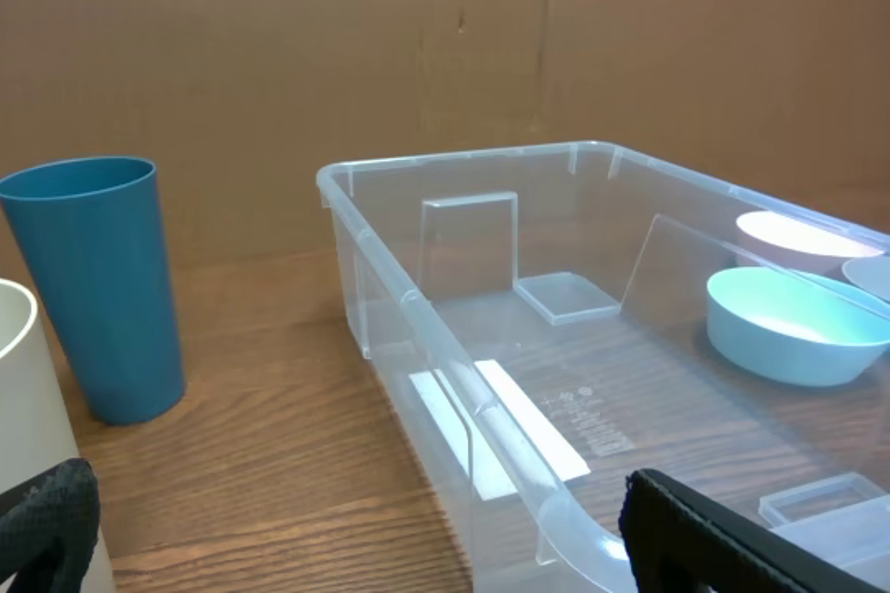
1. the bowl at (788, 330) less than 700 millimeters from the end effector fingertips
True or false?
true
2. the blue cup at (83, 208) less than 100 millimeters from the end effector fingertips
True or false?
false
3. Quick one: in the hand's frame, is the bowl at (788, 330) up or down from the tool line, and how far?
97 millimeters down
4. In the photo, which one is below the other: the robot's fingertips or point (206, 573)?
point (206, 573)
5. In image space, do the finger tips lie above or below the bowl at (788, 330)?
below
